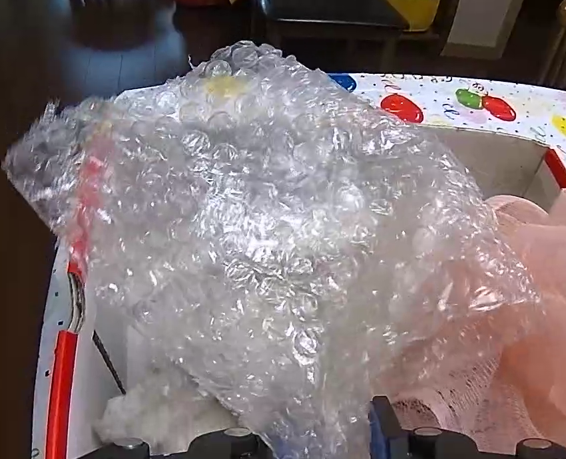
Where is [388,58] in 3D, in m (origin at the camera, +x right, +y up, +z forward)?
(0.311, 0.532, 1.446)

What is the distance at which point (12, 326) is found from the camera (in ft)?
3.49

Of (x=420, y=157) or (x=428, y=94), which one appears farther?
(x=428, y=94)

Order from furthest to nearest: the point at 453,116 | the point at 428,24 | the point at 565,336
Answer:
the point at 428,24 → the point at 453,116 → the point at 565,336

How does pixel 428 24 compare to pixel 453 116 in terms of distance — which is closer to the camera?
pixel 453 116

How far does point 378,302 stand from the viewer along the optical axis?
0.13 meters

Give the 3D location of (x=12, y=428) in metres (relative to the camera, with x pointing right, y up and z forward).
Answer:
(-0.594, -0.404, 0.899)

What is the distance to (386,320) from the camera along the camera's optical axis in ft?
0.42

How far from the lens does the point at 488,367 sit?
14.3 centimetres

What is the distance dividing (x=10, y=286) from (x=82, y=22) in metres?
1.57

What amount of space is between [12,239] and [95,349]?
1237mm

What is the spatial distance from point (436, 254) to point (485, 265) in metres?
0.02

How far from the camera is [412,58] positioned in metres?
2.02

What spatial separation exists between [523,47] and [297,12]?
62.04 inches

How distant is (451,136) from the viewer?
11.15 inches

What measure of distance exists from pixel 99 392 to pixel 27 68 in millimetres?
2118

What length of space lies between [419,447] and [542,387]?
9.1cm

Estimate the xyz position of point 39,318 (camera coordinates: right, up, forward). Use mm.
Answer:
(-588, -197, 1083)

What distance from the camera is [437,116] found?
48.1 cm

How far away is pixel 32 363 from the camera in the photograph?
1003 mm

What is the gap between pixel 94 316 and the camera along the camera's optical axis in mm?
202

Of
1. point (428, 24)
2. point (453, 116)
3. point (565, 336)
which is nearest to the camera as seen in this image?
point (565, 336)
